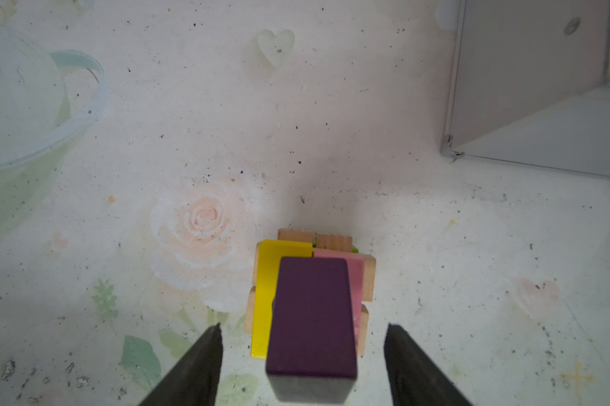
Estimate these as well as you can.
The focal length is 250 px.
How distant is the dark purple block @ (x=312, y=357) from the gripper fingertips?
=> 15 mm.
